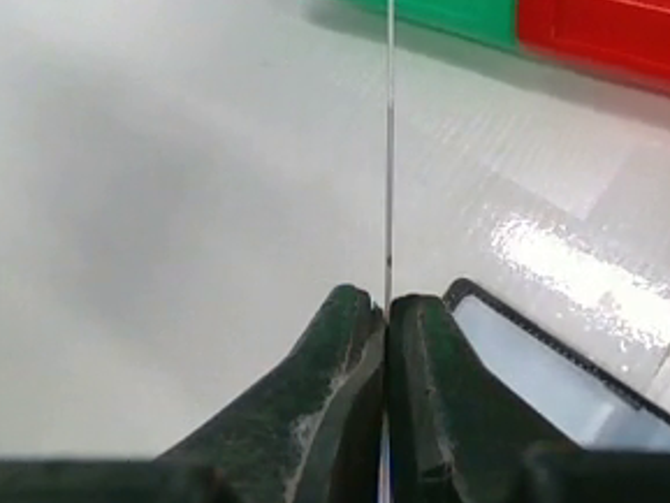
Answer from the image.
Is it the point at (x=117, y=420) or the point at (x=318, y=441) that's farther from the camera? Use a full sentence.
Of the point at (x=117, y=420) and the point at (x=318, y=441), the one with the larger depth is the point at (x=117, y=420).
I want to know how far the point at (x=559, y=66) is from the camera. Use a full sentence.
The range from the camera to the point at (x=559, y=66) is 0.334 meters.
Distance of the point at (x=77, y=49) relative to the point at (x=559, y=66)? Use a full sentence.
Measured point to point, the point at (x=559, y=66) and the point at (x=77, y=49) are 0.257 meters apart.
Can you tell how far the point at (x=77, y=49) is from the camera? Use a full sentence.
The point at (x=77, y=49) has a depth from the camera of 0.469 meters.
In this picture, how far from the camera is the point at (x=467, y=251)? Use a full sentence.
The photo places the point at (x=467, y=251) at a depth of 0.326 meters.
does the point at (x=590, y=98) sit further than 0.2 meters away from the lens
Yes or no?
yes
What's the 3D distance the point at (x=117, y=420) to the point at (x=467, y=251)? Use a full sentence.
Measured point to point, the point at (x=117, y=420) and the point at (x=467, y=251) are 0.159 meters apart.
